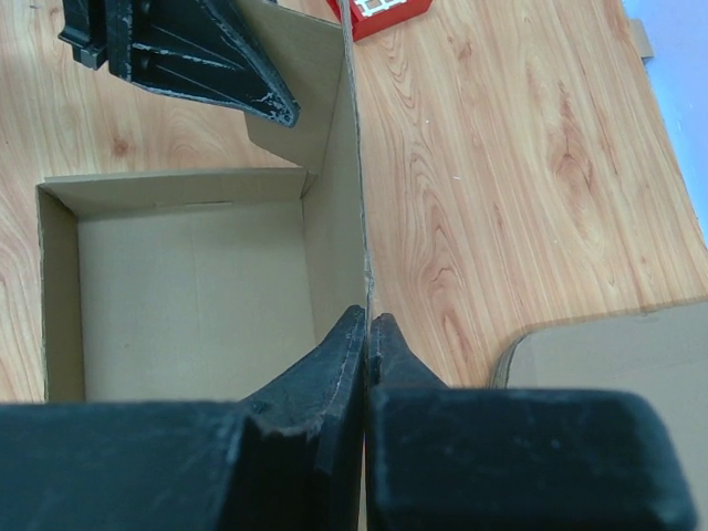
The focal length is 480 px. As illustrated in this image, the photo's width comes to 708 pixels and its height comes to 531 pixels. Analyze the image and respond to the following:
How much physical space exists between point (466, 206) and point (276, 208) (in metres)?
0.185

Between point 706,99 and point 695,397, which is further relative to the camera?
point 706,99

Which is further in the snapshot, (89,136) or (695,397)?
(695,397)

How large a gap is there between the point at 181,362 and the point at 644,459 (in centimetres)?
39.0

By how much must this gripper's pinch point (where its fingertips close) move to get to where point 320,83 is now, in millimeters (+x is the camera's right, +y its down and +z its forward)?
(-22, -108, 88)

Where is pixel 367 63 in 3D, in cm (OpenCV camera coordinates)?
(1.4, -20.1, 47.1)

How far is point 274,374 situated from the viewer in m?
0.395

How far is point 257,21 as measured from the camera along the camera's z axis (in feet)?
0.706

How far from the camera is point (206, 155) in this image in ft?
1.380

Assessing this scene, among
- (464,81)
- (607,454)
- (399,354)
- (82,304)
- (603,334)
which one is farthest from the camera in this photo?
(464,81)

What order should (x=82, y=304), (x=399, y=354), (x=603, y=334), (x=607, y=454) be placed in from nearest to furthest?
1. (x=607, y=454)
2. (x=399, y=354)
3. (x=82, y=304)
4. (x=603, y=334)

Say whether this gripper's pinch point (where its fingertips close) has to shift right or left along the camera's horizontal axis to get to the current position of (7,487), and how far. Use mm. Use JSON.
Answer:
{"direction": "left", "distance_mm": 28}

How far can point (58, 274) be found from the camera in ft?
1.167

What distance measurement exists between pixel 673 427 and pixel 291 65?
1.616 feet

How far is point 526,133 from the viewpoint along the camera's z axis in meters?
0.497

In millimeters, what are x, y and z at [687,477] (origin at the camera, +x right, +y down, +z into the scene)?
(334, 212, 448)

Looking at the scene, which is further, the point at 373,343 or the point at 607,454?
the point at 373,343

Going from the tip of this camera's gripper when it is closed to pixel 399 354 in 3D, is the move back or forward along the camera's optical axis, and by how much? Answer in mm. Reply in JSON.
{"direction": "back", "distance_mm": 46}

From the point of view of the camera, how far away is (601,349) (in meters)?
0.450

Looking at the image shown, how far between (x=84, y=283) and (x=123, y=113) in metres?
0.147

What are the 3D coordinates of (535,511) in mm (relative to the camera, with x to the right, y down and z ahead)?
(12, 16, 29)

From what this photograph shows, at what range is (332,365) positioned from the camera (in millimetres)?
98

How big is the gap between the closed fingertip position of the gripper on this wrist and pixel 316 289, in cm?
25.1

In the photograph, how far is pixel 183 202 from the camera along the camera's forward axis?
401mm

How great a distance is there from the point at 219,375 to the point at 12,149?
0.788ft

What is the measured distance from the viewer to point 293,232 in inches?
16.57

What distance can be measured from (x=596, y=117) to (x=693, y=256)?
19.5 centimetres
